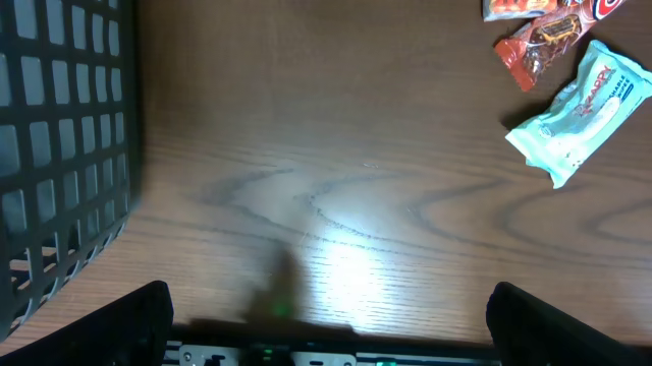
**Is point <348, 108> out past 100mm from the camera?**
yes

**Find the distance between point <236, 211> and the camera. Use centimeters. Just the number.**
35.3

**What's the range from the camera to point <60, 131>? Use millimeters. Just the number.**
210

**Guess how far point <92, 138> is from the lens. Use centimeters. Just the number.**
24.8

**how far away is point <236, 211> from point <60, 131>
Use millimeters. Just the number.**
173

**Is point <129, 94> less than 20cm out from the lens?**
no

